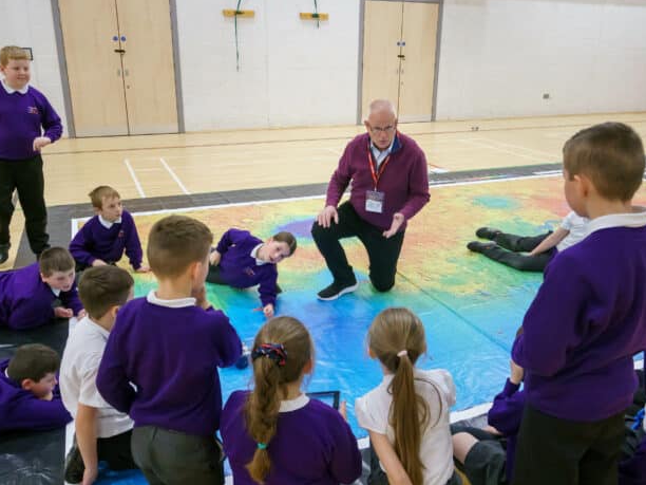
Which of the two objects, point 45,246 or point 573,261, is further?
point 45,246

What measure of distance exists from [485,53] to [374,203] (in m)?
9.95

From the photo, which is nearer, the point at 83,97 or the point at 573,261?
the point at 573,261

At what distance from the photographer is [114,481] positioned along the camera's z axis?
215 centimetres

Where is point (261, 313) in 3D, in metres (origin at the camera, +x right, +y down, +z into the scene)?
(-0.38, 0.43, 3.51)

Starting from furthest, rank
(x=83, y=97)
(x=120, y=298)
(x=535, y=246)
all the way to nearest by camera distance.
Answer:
(x=83, y=97) > (x=535, y=246) > (x=120, y=298)

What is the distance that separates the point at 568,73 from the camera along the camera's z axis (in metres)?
13.5

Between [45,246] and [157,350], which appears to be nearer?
[157,350]

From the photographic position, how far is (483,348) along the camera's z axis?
310 centimetres

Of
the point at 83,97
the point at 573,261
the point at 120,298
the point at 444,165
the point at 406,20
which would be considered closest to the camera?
the point at 573,261

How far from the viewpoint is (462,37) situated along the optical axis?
12068mm

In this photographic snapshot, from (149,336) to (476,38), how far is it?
39.8ft

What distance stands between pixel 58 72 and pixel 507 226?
784 centimetres

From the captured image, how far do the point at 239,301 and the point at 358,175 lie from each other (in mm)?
1171

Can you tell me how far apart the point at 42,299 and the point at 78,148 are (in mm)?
6329

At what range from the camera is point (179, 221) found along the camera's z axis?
5.77 ft

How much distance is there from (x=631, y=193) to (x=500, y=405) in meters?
1.03

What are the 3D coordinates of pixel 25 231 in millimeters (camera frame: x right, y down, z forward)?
(-2460, -89, 4784)

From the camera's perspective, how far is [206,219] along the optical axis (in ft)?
16.8

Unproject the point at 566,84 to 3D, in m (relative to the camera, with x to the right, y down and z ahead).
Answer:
(5.89, -3.83, 13.57)

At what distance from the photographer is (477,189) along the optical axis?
6.33 metres

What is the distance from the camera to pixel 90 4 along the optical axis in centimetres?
929

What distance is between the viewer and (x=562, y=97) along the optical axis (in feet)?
44.7
